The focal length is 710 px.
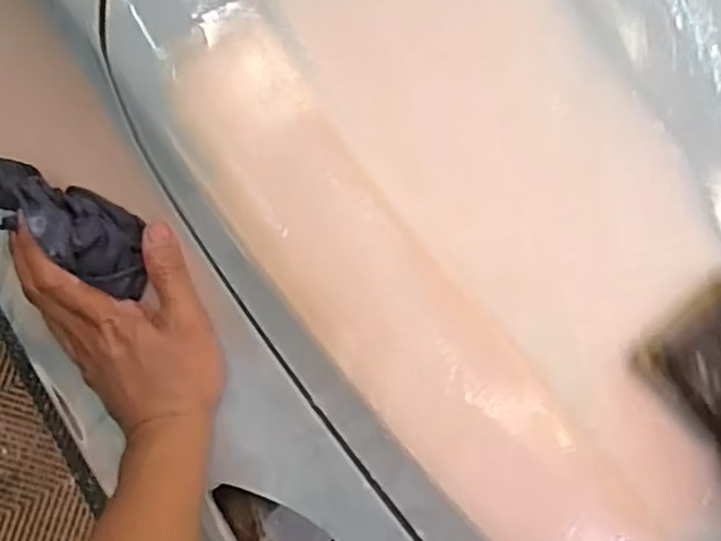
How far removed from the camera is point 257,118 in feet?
1.311

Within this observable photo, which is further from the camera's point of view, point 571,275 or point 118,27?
point 571,275

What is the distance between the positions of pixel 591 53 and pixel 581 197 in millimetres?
84

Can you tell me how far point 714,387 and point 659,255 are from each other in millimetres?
83

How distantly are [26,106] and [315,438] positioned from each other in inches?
11.15

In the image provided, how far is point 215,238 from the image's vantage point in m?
0.414

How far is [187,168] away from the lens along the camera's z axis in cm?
40.3

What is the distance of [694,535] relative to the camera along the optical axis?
1.522 feet

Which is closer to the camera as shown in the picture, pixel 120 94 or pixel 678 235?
pixel 120 94

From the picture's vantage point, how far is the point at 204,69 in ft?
1.302

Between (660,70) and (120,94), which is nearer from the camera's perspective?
(120,94)

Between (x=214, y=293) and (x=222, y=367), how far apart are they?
0.161ft

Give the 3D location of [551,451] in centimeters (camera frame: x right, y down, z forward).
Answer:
(11.2, 10.9, 43.9)

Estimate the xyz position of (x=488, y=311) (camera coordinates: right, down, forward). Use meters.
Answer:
(0.072, 0.026, 0.430)

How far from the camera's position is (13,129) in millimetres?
462

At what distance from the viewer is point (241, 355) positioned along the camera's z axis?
1.444 feet

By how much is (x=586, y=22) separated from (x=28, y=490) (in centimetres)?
113.3

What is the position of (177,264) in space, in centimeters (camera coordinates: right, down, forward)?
(-11.4, -0.4, 43.2)

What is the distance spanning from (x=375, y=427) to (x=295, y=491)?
0.083 meters

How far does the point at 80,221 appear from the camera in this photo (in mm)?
413

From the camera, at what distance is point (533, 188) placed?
1.454 feet
